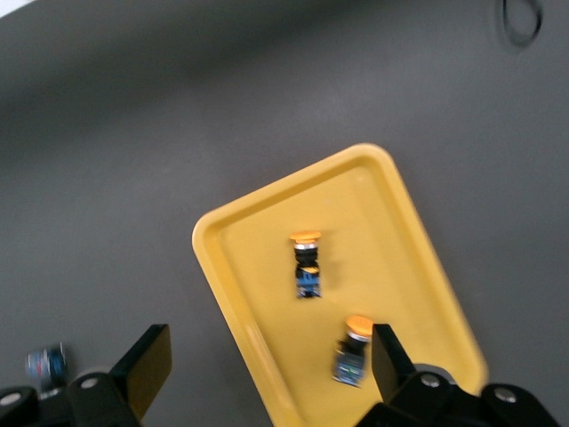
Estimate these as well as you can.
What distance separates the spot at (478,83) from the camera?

~41 cm

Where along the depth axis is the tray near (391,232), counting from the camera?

~43 cm

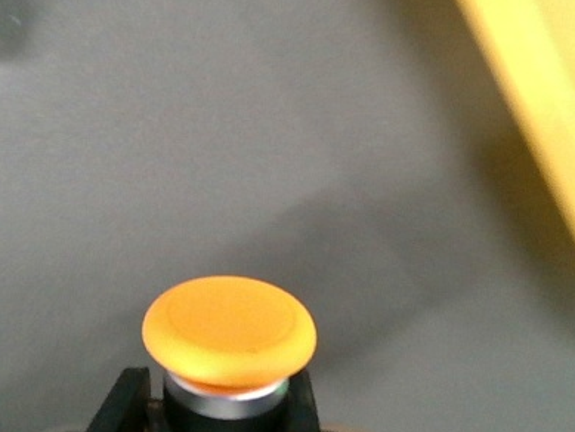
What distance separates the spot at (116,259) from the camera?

~20 cm

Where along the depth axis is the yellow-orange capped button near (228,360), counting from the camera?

~12 cm

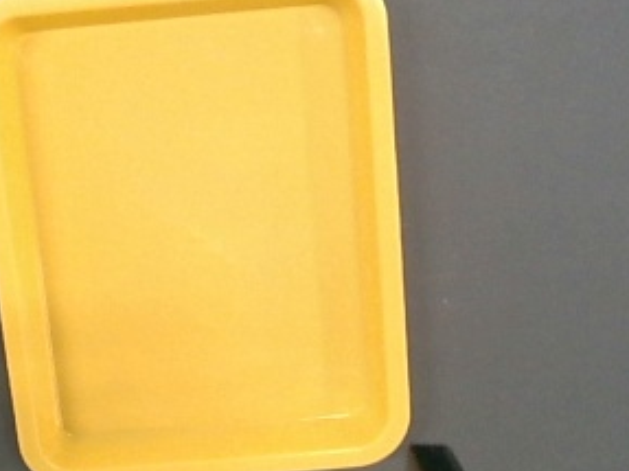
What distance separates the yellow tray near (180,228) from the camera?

~57 cm

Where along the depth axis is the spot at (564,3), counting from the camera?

~57 cm

